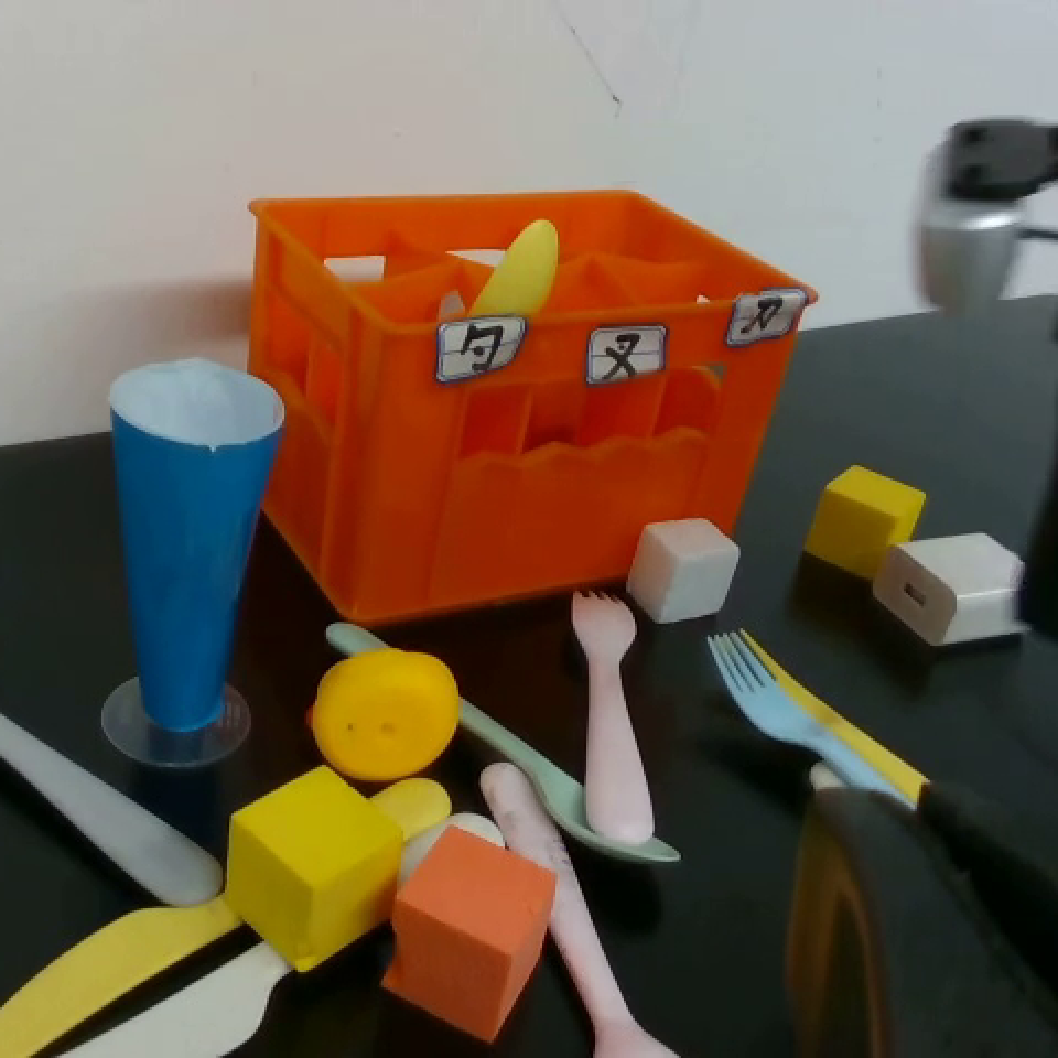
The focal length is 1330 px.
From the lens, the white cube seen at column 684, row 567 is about 552 millimeters away.
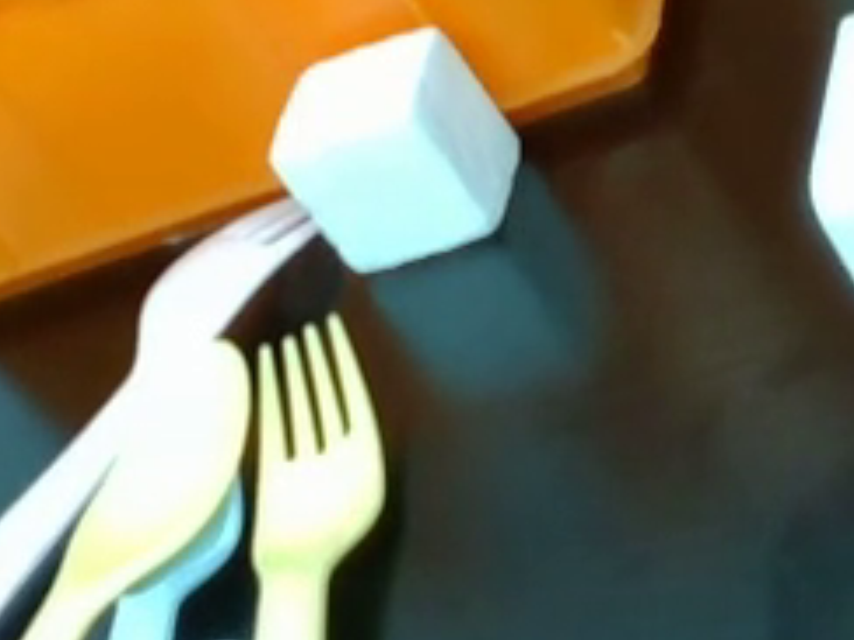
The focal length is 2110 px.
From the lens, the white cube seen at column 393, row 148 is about 409 millimeters away.
